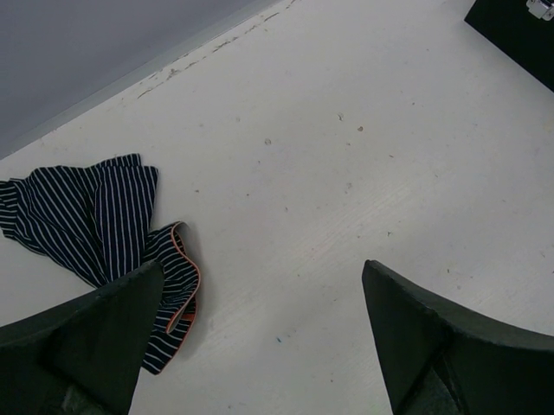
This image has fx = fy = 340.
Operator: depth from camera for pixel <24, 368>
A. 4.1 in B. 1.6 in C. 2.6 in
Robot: C
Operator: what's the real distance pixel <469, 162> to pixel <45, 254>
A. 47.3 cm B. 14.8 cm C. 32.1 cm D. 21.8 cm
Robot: A
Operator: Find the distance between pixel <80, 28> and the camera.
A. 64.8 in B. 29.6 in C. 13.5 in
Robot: C
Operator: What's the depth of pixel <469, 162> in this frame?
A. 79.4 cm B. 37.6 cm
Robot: B
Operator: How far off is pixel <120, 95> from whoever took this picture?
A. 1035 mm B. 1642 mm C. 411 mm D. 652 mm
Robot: C
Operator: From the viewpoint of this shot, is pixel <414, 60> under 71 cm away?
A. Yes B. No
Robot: A
